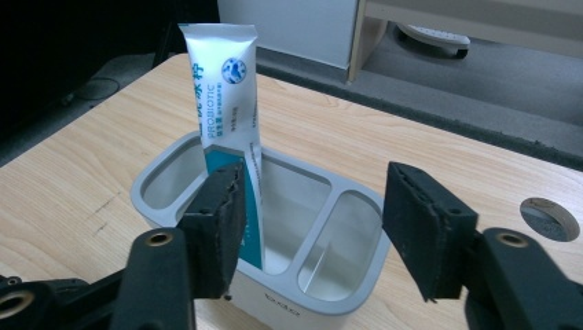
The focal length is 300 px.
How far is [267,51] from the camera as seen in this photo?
156.1 centimetres

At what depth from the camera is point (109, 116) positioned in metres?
0.400

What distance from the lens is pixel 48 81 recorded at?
1219 millimetres

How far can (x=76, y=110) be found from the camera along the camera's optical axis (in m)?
1.344

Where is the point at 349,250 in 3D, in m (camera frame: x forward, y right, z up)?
(0.205, 0.041, -0.059)

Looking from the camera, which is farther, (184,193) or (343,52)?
(343,52)

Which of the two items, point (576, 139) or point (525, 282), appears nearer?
point (525, 282)

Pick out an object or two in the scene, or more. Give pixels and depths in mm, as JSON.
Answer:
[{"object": "grey-white three-part holder", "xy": [147, 182], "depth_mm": 187}]

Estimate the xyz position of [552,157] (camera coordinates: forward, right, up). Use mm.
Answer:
(1135, 1000, 28)

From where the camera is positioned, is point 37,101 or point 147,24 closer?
point 37,101

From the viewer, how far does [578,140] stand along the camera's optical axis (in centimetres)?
119.0

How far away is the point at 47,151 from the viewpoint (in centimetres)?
35.7

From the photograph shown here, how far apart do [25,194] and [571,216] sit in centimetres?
56.2

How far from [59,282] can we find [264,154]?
193mm

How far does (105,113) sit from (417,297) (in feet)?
1.410

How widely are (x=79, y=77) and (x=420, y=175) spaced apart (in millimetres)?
1614

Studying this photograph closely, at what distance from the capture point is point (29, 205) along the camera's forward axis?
306 mm

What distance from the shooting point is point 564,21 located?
968mm
